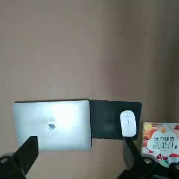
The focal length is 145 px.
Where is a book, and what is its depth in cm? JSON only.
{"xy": [164, 143], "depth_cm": 58.9}
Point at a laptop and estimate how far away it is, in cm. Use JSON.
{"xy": [51, 125], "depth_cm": 57.9}
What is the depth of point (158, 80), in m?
0.558
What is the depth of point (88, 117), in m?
0.572
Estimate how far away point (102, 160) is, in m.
0.619
